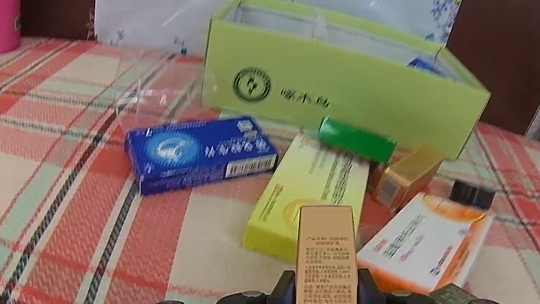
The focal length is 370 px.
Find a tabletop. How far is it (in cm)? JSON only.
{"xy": [56, 169], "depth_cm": 22.1}
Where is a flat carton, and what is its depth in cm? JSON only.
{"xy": [199, 154], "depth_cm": 25.6}
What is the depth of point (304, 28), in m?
0.440
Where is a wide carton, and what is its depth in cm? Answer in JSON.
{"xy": [425, 244], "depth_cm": 23.0}
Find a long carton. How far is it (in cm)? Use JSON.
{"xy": [307, 194], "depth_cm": 25.3}
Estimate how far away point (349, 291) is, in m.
0.123
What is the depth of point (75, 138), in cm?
25.1
